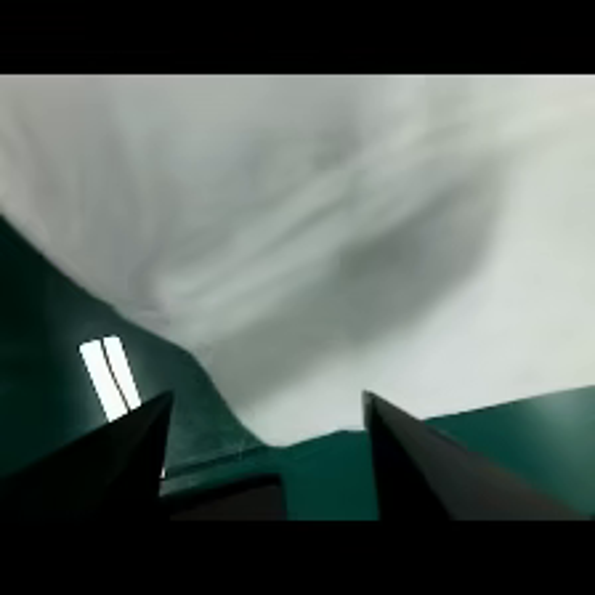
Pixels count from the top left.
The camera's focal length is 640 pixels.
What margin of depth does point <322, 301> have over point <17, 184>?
About 1.8 inches.
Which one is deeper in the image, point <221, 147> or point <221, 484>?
Point <221, 484>.
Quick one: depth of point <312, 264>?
About 7.4 inches.
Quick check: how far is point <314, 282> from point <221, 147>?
About 2.1 inches.
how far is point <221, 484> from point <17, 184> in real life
About 5.2 inches.
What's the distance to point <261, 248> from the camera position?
About 7.1 inches.
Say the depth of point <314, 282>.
About 7.5 inches.
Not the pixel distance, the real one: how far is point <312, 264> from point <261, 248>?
About 0.7 inches.
